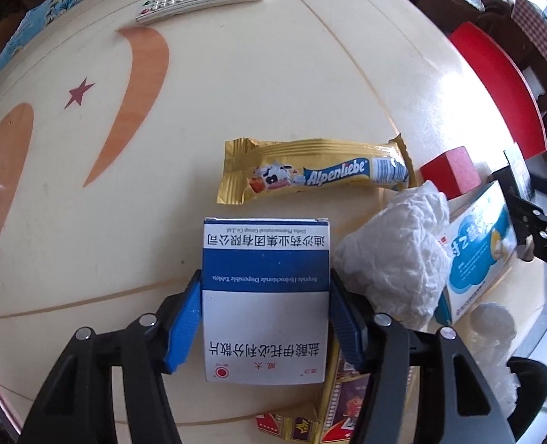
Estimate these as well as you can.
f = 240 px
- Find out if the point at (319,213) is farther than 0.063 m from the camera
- yep
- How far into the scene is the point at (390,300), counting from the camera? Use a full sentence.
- The camera is separated from the point at (390,300) by 0.088 m.
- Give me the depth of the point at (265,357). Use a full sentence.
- The image puts the point at (265,357) at a depth of 0.095 m.
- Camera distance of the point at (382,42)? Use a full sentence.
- The image puts the point at (382,42) at a depth of 0.183 m.
